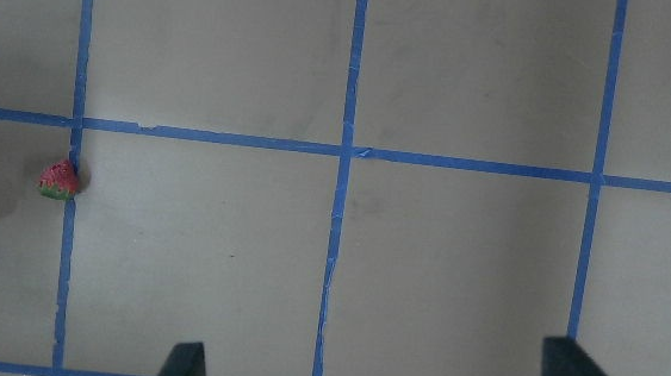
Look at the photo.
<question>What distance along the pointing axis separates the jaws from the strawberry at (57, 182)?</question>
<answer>12.3in more.</answer>
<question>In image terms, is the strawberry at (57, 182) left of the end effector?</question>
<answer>yes</answer>
